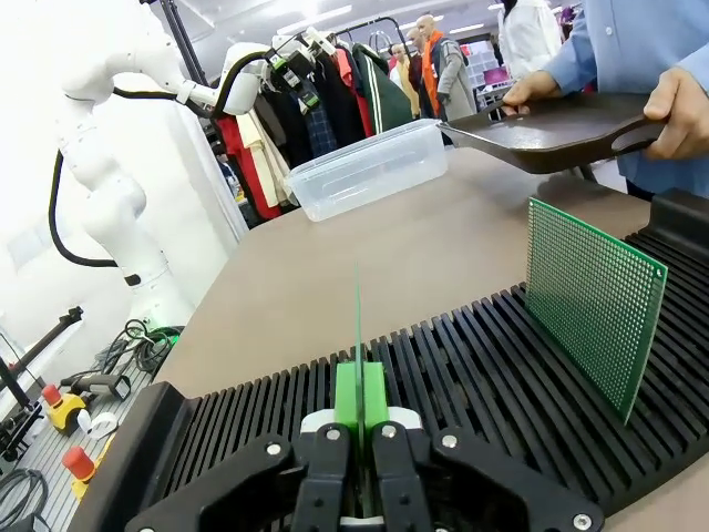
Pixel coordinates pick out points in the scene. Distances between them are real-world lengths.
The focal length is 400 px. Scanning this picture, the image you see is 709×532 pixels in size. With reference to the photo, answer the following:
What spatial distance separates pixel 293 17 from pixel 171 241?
12.840 feet

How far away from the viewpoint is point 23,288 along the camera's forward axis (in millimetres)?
1832

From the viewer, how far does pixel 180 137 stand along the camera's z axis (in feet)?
5.985

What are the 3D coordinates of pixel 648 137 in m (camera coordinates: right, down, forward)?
(0.276, -0.129, 0.287)

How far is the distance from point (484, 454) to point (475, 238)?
0.362m

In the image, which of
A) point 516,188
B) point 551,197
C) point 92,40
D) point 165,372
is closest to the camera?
point 165,372

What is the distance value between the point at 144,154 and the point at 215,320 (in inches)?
65.38

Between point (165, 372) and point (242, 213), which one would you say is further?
point (242, 213)

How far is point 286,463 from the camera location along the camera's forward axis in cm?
9.5

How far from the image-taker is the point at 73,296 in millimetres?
1896

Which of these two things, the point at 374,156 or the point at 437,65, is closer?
the point at 374,156

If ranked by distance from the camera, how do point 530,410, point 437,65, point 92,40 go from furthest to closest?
point 437,65
point 92,40
point 530,410

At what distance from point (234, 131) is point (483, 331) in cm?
199.9

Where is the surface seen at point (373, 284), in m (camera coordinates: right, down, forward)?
(0.020, 0.010, 0.423)

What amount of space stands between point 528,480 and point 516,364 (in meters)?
0.137

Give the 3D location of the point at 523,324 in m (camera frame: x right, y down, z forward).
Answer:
(0.106, 0.031, 0.235)

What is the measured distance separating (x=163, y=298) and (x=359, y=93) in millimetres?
1378

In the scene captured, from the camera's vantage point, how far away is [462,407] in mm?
196

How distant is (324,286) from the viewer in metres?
0.472

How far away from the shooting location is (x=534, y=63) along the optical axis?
1.914 metres

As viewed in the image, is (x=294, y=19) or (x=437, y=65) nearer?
(x=437, y=65)

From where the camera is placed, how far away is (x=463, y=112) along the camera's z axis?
3.036 meters

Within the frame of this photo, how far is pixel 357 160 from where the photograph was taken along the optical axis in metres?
0.701
